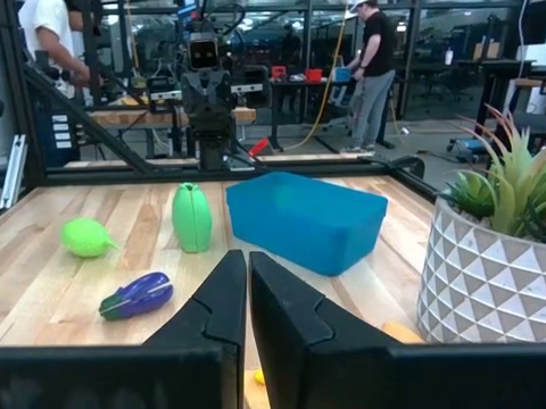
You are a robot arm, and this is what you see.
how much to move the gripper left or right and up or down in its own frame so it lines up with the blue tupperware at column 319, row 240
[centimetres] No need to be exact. 10 cm to the right, 13 cm down.
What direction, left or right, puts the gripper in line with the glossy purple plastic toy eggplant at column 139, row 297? Left.
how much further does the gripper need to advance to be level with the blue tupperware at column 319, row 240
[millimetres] 286 mm.
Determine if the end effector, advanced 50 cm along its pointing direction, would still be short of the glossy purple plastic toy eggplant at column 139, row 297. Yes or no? No.
